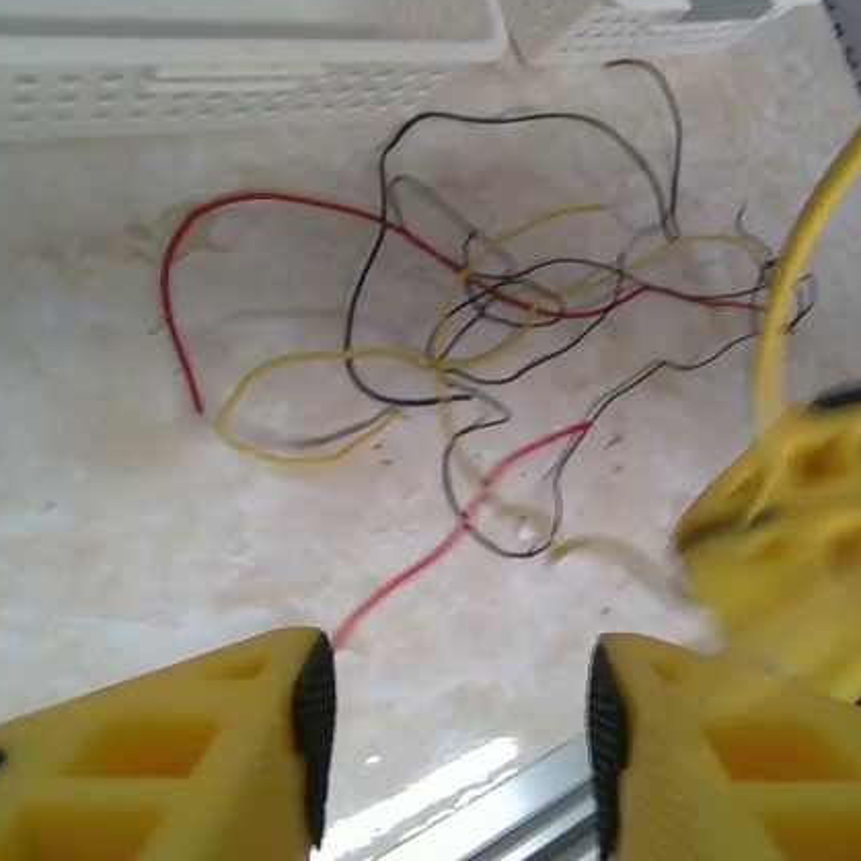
Could you tell me how far to the left or right the white basket seen at (x=163, y=81) is from the fingers? I need it in centimeters.
left 11.5
Approach-axis distance from fingertips to the white basket seen at (x=163, y=81), please. I need it in centimeters.
25.8
